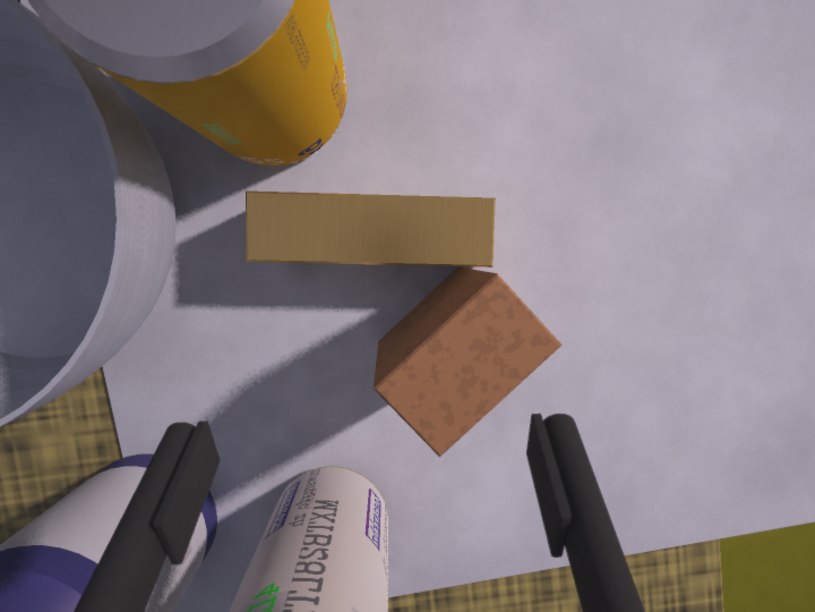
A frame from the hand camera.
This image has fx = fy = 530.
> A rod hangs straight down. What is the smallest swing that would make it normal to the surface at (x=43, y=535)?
about 90 deg
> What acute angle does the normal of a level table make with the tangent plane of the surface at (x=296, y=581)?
about 0 deg
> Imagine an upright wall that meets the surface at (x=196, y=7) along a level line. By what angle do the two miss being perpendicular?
about 0 deg
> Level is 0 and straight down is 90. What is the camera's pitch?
about 84 deg
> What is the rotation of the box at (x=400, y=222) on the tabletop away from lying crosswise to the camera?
about 1 deg
